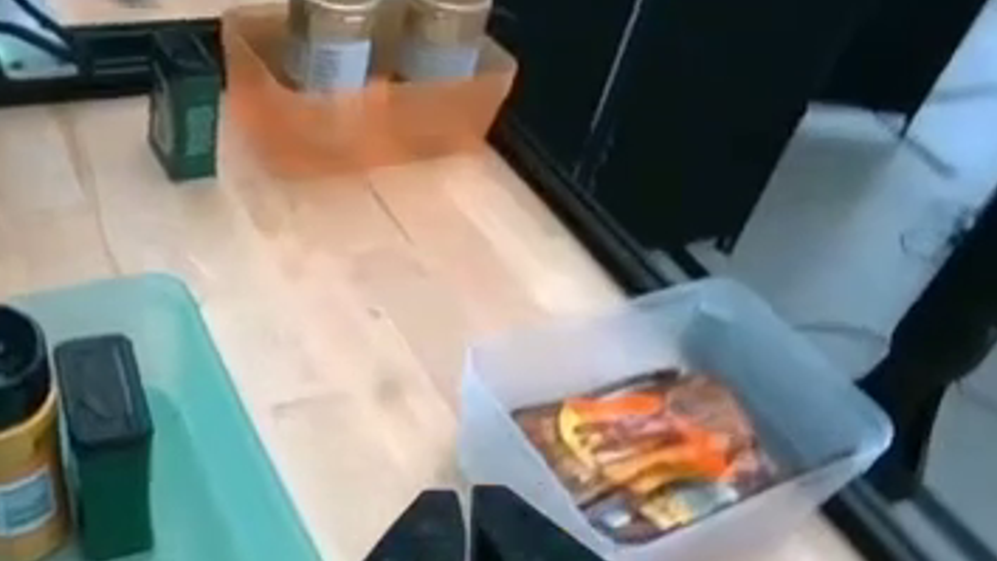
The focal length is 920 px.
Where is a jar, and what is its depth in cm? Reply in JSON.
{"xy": [330, 9], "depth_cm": 55.1}
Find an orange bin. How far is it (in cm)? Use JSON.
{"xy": [319, 133], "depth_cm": 59.0}
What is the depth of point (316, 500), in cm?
43.5
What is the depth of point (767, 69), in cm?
175.0
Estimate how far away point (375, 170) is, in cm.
63.8
